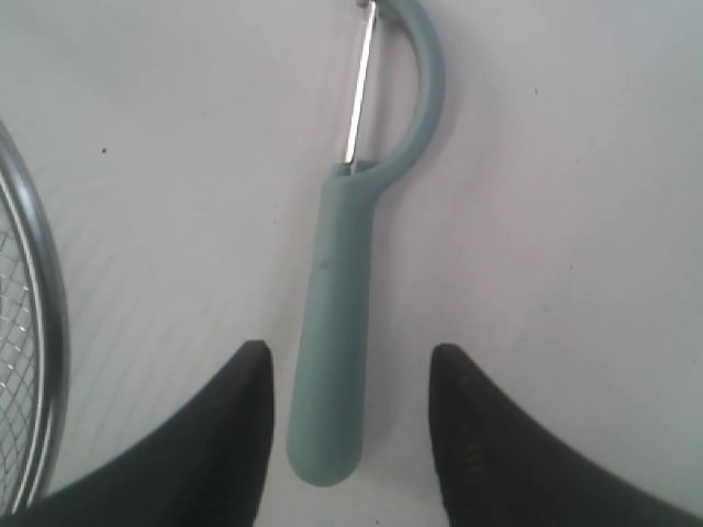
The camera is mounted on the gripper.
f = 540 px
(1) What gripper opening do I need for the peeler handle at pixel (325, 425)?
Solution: About 2.0 centimeters
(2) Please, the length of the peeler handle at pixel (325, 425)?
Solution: About 9.6 centimeters
